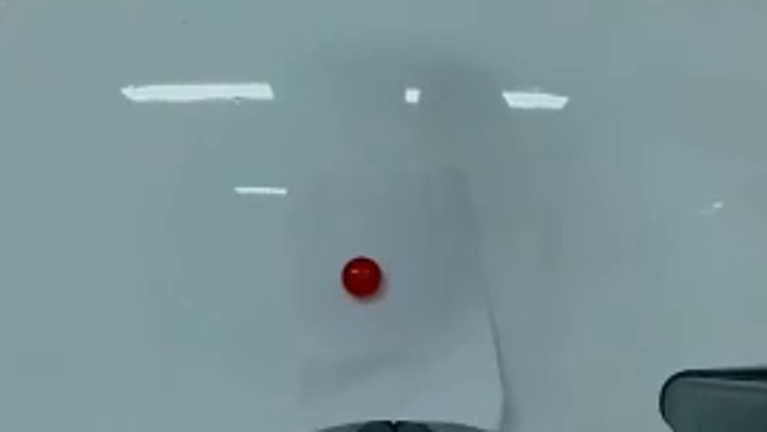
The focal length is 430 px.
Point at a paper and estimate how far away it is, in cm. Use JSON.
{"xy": [413, 353], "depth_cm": 31.1}
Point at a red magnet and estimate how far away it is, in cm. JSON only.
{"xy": [362, 279], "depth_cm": 31.5}
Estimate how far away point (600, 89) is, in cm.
36.7
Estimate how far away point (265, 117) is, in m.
0.351
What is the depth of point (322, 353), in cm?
30.9
